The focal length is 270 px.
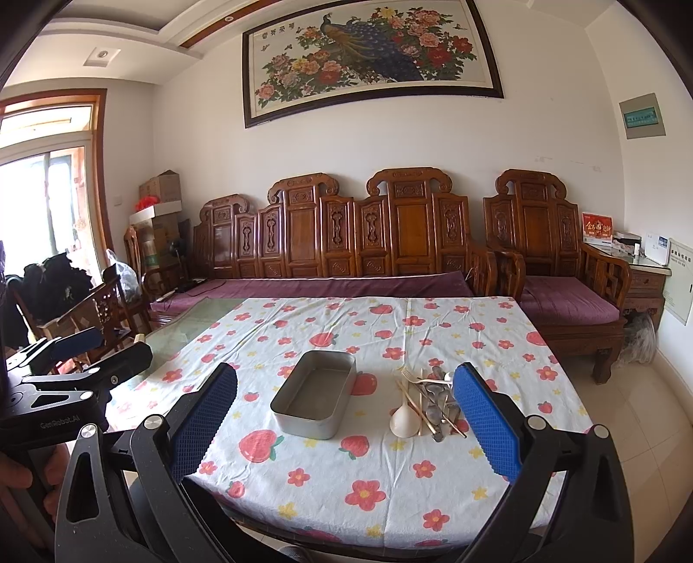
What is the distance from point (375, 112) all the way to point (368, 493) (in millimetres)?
1805

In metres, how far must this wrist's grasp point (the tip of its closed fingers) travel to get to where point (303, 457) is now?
0.354

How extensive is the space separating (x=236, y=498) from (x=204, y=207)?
2.150 m

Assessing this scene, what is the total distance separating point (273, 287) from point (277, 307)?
62.7cm

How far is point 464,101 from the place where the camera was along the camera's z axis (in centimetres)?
121.7

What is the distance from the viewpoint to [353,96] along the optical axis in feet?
4.514

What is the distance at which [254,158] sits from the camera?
5.595ft

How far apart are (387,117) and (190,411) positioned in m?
1.767

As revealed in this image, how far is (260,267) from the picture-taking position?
1.833 m

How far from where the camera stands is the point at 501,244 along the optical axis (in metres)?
1.332

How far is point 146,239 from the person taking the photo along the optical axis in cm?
170.5

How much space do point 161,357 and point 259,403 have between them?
17.86 inches

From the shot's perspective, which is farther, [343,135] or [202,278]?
[202,278]

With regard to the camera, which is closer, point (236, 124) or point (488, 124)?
point (488, 124)

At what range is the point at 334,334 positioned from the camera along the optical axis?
0.770 metres

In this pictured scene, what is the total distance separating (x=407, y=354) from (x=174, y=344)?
76.3cm

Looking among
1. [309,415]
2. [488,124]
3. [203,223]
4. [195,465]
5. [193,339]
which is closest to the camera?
[195,465]

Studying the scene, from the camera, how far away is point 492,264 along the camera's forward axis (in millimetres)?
913

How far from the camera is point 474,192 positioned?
141.1 centimetres

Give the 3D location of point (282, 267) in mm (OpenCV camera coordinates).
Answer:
(-424, -167, 1784)

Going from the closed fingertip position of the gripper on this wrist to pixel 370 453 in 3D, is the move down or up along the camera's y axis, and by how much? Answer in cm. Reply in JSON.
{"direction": "down", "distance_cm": 22.7}

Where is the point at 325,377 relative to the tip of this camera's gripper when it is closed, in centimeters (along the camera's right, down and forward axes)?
(-4.4, 15.8, 45.5)

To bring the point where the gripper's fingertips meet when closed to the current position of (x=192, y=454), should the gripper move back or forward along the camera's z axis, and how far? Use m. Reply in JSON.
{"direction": "back", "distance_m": 0.058}

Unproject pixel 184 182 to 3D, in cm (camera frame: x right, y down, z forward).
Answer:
(-144.2, -98.6, 193.6)

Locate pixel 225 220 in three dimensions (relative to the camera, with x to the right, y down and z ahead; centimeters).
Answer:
(-93.1, -55.9, 188.4)

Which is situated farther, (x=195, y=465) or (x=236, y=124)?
(x=236, y=124)

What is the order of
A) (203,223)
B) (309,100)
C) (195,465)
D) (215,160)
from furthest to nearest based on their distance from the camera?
(203,223) → (215,160) → (309,100) → (195,465)
